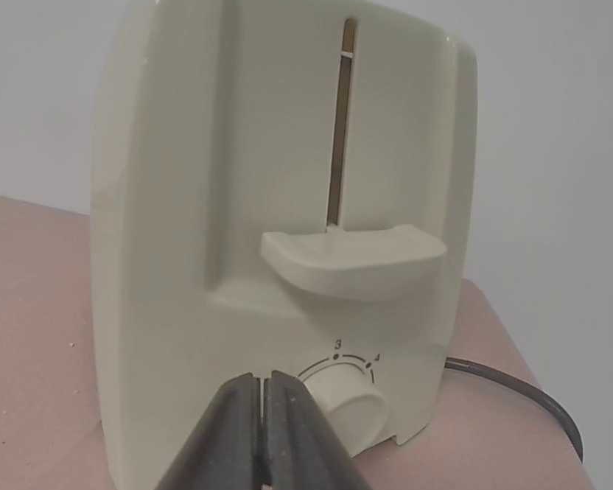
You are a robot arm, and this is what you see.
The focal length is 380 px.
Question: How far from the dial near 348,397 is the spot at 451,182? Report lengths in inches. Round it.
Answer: Approximately 3 inches.

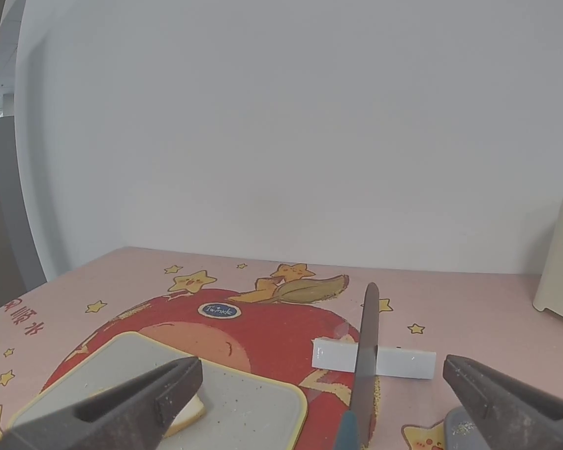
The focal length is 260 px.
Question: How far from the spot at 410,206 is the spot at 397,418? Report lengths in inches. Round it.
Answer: Approximately 12 inches.

